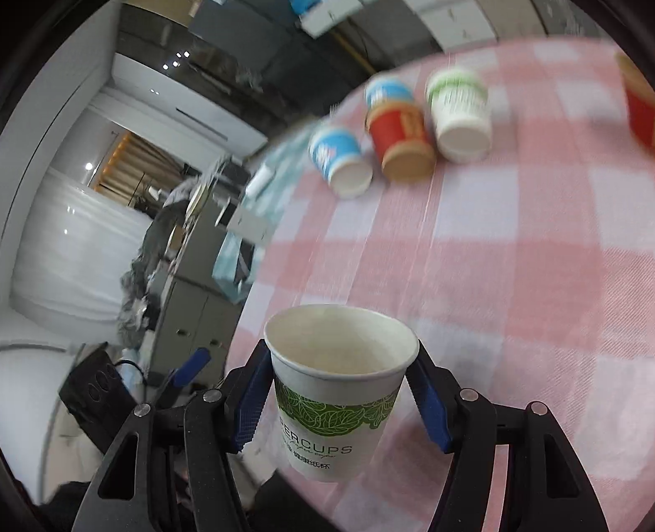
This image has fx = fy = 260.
1. Is the gap between the camera and the spot at (515, 350) smaller than 0.05 m?
(A) Yes
(B) No
B
2. Is the gap between the camera and the spot at (212, 158) smaller than 1 m?
(A) No
(B) Yes
A
3. Is the gap between the camera and the spot at (415, 321) smaller than 0.4 m?
(A) Yes
(B) No
A
4. Is the gap between the camera and the spot at (266, 408) smaller than 0.6 m?
(A) Yes
(B) No
A
5. Is the gap between the camera and the spot at (471, 251) smaller than 0.26 m?
(A) No
(B) Yes
B
6. Is the gap between the camera and the spot at (468, 163) smaller than 0.09 m?
(A) No
(B) Yes
A
7. I'd like to know the distance between the spot at (471, 251) and the spot at (438, 489).
(A) 0.07 m
(B) 0.11 m
(C) 0.04 m
(D) 0.19 m
D
